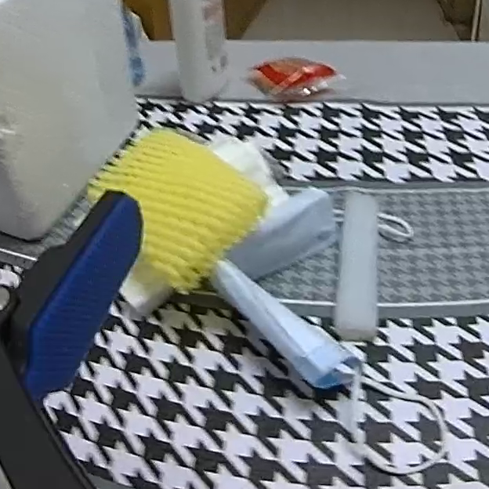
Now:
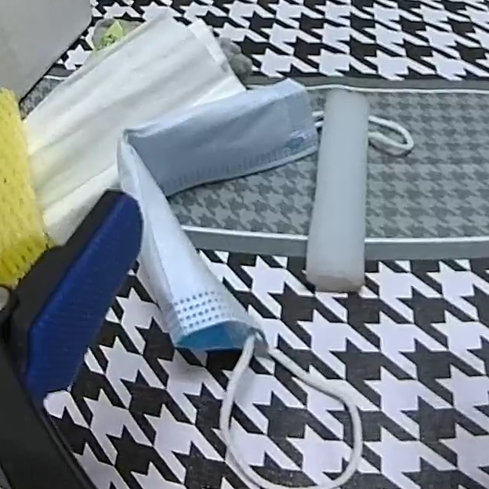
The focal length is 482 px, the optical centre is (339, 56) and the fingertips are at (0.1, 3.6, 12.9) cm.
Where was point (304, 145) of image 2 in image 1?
[329, 236]
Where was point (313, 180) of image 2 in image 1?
[336, 261]
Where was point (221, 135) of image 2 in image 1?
[277, 236]
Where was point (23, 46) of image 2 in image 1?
[87, 146]
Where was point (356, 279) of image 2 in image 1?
[371, 331]
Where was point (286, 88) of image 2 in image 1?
[315, 193]
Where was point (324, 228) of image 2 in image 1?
[346, 295]
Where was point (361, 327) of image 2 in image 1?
[375, 364]
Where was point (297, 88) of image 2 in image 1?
[322, 193]
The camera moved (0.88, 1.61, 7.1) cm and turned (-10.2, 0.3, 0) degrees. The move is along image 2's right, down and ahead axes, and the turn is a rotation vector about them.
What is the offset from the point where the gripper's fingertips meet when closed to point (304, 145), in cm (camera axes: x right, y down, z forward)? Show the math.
Match in image 1: (329, 236)
Lens distortion: small
Without the rotation = (329, 236) rotated by (10.2, -0.3, 0) degrees = (327, 143)
Shift in x = 327 - 304 = 23 px
Pixels from centre = 327 - 339 = -12 px
Depth = (focal length * move right - pixels from centre * move ahead) / shift = (482 * 0.88 - (-12) * 7.1) / 23 = (424.16 - (-85.2)) / 23 = 509.36 / 23 = 22.1 cm
Right of the camera = (x - centre x) * depth / focal length = (304 - 339) * 22.1 / 482 = -1.6 cm
Down from the camera = (y - centre y) * depth / focal length = (145 - 56) * 22.1 / 482 = 4.1 cm
Offset = (right, down, depth) - fingertips = (-1.6, 4.1, 22.1) - (0.1, 3.6, 12.9) = (-1.7, 0.5, 9.2) cm
If I closed now, would that point be between the fingertips? no
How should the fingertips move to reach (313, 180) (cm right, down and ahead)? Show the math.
Match in image 1: (336, 261)
Lens distortion: large, but it has little effect on this depth
Without the rotation = (336, 261) rotated by (10.2, -0.3, 0) degrees = (334, 166)
Shift in x = 334 - 313 = 21 px
Pixels from centre = 334 - 339 = -5 px
Depth = (focal length * move right - pixels from centre * move ahead) / shift = (482 * 0.88 - (-5) * 7.1) / 21 = (424.16 - (-35.5)) / 21 = 459.66 / 21 = 21.9 cm
Right of the camera ~ -1.2 cm
Down from the camera ~ 5.8 cm
Offset = (right, down, depth) - fingertips = (-1.2, 5.8, 21.9) - (0.1, 3.6, 12.9) = (-1.3, 2.2, 9.0) cm
If I closed now, would that point be between the fingertips? no
